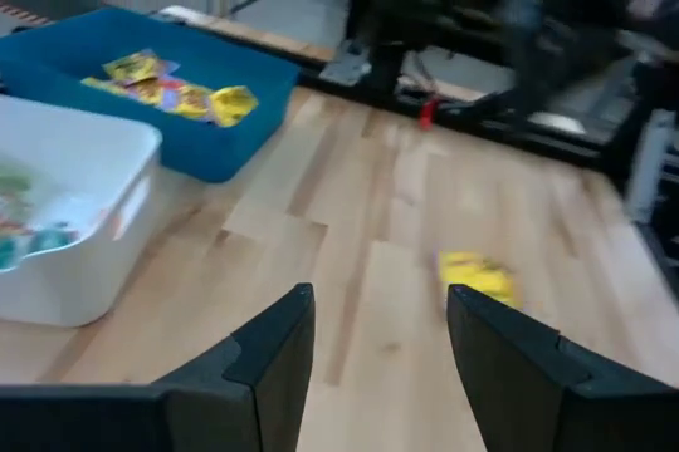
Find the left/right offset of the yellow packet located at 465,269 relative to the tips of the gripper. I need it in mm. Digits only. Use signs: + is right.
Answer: +102
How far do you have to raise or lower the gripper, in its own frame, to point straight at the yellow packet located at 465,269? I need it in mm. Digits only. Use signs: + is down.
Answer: +111
